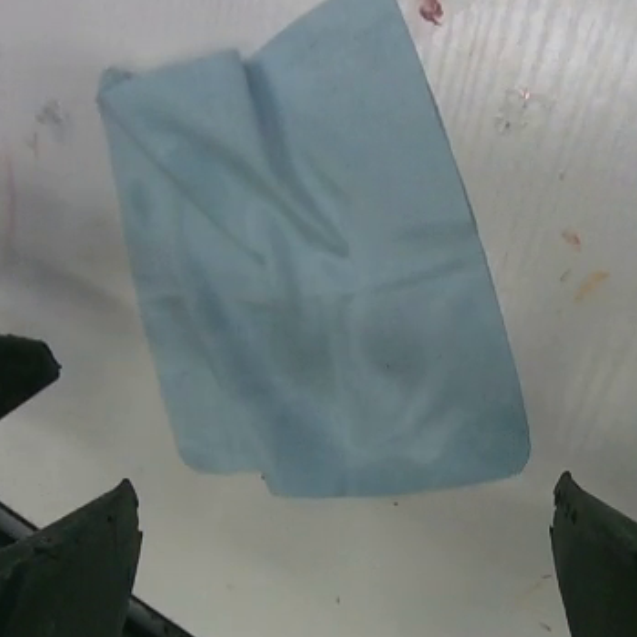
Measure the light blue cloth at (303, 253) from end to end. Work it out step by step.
Actual size ~ 12.9 cm
Endpoints: (251, 60), (369, 493)
Size in pixels = sqrt((369 - 251)**2 + (493 - 60)**2) = 449 px
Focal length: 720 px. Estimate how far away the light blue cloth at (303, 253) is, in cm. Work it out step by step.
Distance = focal length * actual size / size in pixels = 720 * 12.9 / 449 = 20.7 cm
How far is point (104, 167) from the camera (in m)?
0.236
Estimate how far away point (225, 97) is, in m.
0.206
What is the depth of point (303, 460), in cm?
22.8
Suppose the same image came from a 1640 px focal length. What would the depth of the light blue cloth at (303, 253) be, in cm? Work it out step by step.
Distance = focal length * actual size / size in pixels = 1640 * 12.9 / 449 = 47.1 cm
